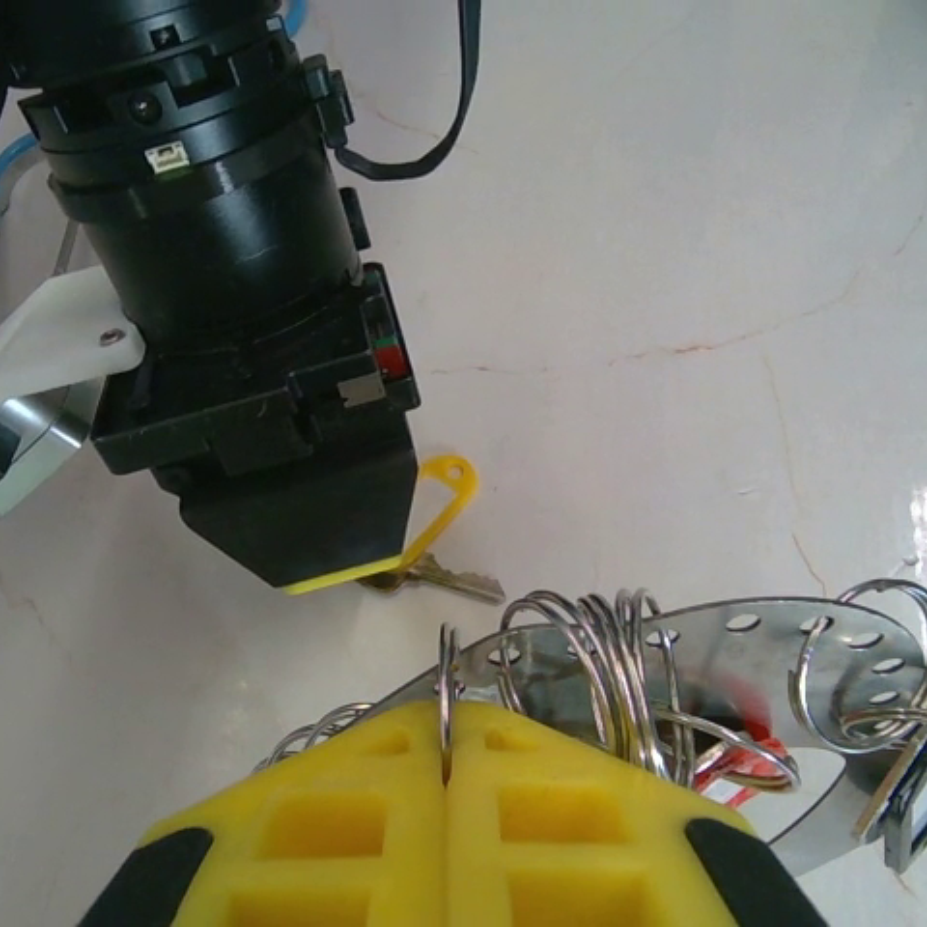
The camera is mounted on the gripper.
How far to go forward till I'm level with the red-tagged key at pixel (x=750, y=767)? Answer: 0.017 m
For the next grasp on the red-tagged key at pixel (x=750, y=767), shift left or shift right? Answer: right
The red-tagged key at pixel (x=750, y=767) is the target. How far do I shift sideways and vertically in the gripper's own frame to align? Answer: right: 0.048 m, then down: 0.023 m
